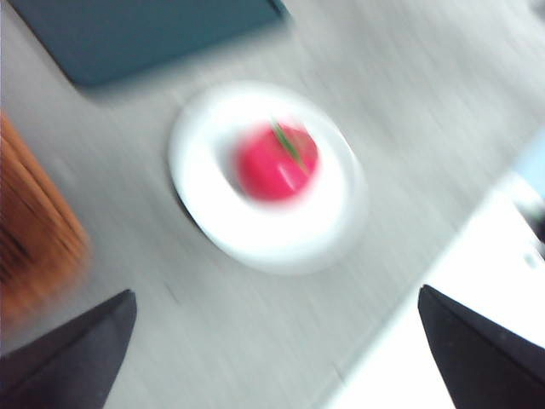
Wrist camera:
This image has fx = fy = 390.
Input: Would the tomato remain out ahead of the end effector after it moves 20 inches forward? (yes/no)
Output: no
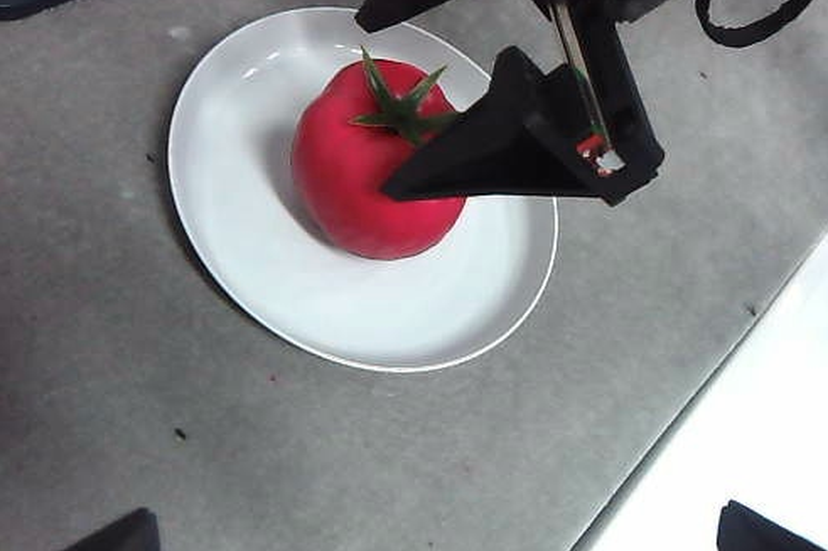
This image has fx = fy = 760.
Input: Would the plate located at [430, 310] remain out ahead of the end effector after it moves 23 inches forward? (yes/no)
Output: no
